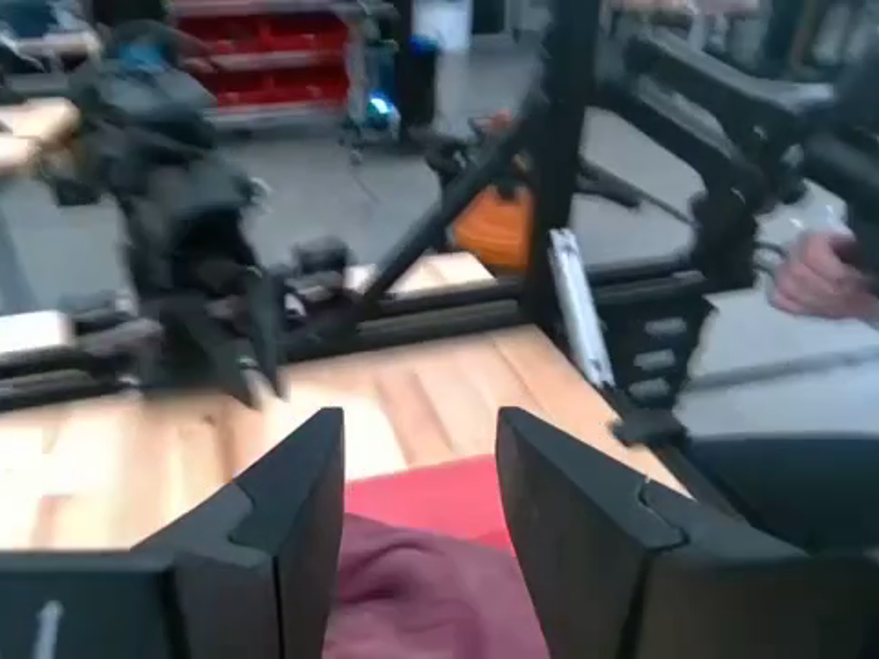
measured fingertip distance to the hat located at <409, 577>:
7.7in
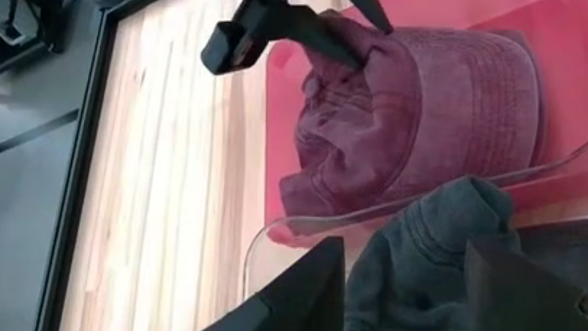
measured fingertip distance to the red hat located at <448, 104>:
8.4in
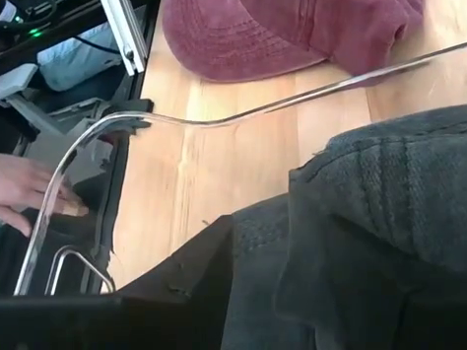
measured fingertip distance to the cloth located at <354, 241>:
1.1in
